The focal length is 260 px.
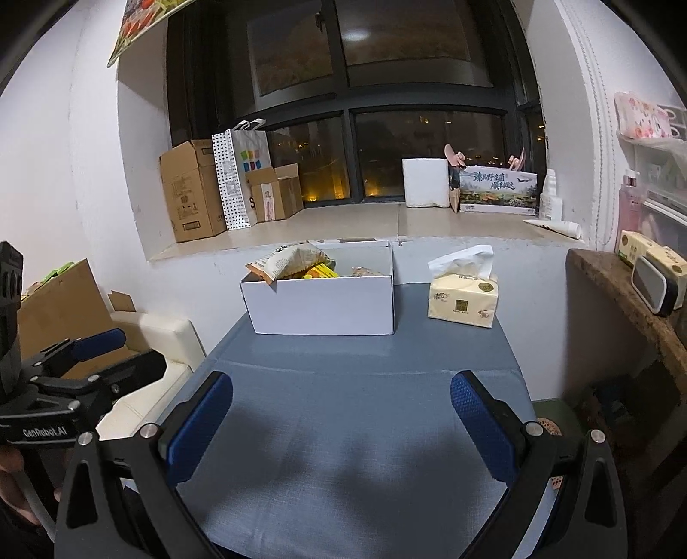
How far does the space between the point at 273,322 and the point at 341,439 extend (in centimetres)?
28.2

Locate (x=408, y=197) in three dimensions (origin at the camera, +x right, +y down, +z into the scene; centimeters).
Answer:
(25.0, -35.8, 87.5)

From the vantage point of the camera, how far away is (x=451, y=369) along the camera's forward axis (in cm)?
37.9

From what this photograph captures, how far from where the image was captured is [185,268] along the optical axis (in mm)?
778

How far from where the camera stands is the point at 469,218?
699 millimetres

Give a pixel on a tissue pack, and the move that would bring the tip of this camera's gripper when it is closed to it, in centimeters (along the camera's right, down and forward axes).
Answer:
(463, 296), offset (22.8, -3.8, 31.5)

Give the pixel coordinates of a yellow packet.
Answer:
[320,271]

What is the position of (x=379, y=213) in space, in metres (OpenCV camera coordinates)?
(0.136, -0.278, 0.846)

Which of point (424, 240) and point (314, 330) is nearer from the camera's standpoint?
point (314, 330)

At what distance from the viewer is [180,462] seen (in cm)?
6.1

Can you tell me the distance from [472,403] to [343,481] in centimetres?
23.5

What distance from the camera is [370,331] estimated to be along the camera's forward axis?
483 millimetres

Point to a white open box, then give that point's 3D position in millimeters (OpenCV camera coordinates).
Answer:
(326,301), at (-21, 7, 466)

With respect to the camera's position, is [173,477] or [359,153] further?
[359,153]

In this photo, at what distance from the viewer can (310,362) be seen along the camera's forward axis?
440mm

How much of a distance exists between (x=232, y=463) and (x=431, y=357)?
34.3 centimetres

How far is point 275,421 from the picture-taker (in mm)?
336

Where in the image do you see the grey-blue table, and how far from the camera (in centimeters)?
(352, 430), 31.2 centimeters

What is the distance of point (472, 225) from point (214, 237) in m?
0.885

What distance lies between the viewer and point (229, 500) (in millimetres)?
224

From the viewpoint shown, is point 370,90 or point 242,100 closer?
point 370,90
